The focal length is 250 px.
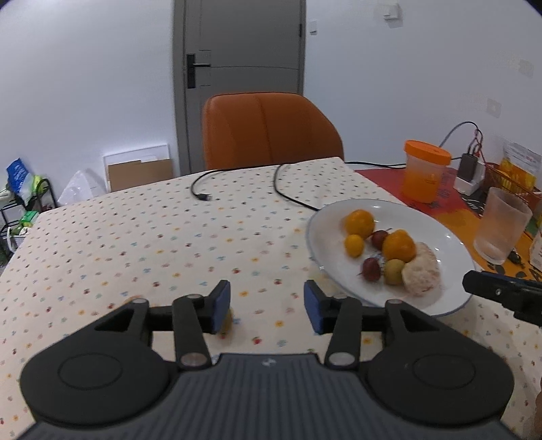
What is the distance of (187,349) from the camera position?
0.064 metres

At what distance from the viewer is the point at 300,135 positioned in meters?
0.727

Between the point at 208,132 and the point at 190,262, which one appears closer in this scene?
the point at 190,262

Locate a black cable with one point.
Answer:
(202, 197)

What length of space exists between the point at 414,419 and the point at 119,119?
1746 mm

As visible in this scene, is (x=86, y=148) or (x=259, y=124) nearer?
(x=259, y=124)

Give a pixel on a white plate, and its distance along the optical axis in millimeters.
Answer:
(325, 223), 298 millimeters

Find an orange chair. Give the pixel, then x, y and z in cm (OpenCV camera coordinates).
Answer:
[271,132], at (0.9, -27.2, 69.6)

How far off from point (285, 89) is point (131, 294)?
5.602ft

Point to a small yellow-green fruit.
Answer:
[228, 322]

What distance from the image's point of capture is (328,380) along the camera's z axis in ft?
0.167

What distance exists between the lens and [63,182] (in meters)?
1.311

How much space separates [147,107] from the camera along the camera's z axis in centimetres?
132.7

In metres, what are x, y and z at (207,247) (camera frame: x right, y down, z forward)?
(-0.074, 0.026, 0.300)

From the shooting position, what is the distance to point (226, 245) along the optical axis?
303 millimetres

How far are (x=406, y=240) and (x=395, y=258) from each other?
2.4cm

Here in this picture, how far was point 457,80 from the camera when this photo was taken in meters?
0.585

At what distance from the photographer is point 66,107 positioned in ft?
3.556

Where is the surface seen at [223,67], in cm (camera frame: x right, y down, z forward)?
(-28.6, -101.1, 136.0)

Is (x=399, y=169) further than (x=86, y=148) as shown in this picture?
No

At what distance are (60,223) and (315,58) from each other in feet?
5.406
